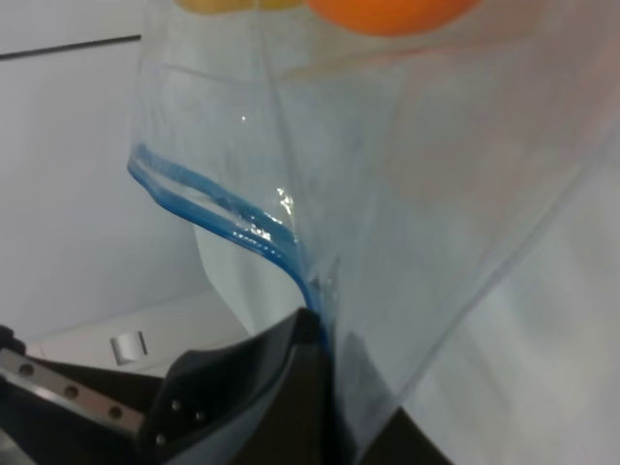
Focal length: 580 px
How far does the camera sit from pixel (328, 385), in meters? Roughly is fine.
0.10
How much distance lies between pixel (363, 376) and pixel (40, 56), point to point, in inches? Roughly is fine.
25
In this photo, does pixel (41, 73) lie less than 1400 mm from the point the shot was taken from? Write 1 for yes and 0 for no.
1
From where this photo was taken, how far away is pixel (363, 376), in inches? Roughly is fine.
4
